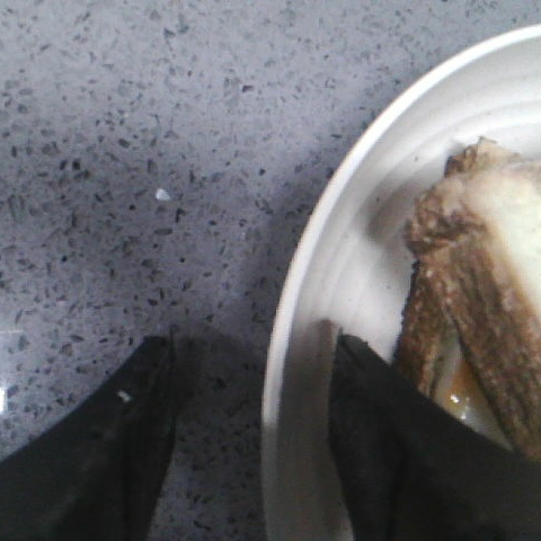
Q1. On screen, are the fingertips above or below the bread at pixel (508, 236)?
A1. below

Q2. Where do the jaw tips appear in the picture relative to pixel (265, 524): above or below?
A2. above

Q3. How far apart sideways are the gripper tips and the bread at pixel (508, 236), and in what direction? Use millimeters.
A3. 48 mm right

